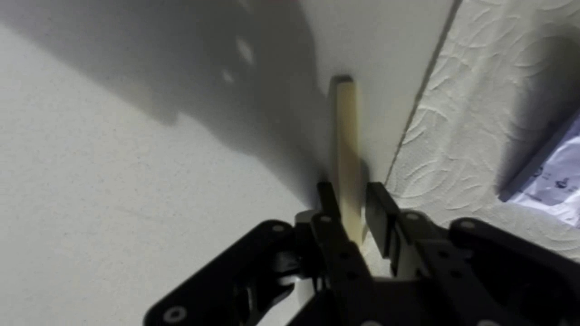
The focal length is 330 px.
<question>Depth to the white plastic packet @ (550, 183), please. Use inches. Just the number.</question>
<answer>6.6</answer>
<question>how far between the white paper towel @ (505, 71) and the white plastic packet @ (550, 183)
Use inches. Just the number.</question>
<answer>2.4</answer>
